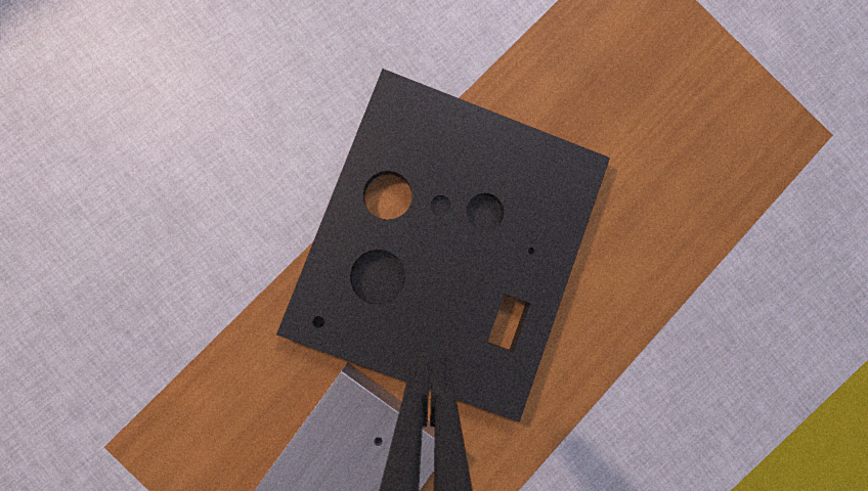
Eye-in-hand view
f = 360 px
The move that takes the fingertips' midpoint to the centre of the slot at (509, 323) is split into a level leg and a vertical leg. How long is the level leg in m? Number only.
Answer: 0.062
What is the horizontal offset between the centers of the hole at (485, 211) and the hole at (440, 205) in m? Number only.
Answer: 0.034
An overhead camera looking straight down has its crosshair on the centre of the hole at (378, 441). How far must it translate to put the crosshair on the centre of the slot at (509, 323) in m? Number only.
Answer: 0.121
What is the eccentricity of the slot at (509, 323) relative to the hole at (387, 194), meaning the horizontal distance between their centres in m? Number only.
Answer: 0.130
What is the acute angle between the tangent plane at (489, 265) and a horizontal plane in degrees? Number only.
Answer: 0
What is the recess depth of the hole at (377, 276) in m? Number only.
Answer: 0.008
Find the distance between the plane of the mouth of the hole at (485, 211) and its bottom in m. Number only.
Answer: 0.008
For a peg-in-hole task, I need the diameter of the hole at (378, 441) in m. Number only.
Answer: 0.006
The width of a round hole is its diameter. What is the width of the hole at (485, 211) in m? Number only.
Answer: 0.028
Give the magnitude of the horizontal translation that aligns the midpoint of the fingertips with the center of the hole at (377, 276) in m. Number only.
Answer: 0.052
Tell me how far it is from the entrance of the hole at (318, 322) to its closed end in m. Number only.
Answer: 0.007
